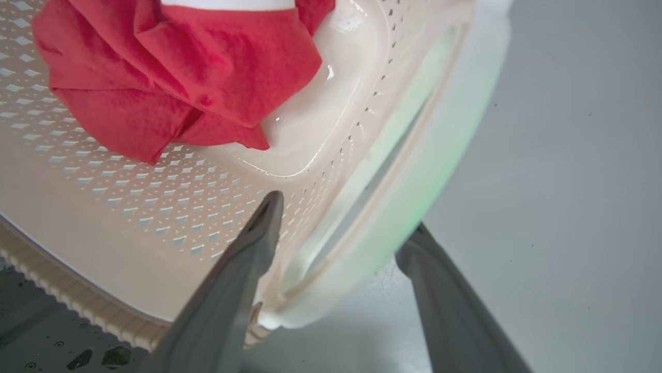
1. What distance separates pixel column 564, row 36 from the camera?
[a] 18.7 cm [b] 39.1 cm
[a]
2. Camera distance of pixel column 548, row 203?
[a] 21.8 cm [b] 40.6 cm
[a]
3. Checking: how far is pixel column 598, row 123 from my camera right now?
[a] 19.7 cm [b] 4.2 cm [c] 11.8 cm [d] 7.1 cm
[a]
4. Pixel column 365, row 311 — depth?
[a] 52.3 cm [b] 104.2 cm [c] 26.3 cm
[c]
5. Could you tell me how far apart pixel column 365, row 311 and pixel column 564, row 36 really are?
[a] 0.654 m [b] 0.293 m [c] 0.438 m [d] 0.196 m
[b]
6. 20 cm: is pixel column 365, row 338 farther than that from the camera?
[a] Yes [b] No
[a]
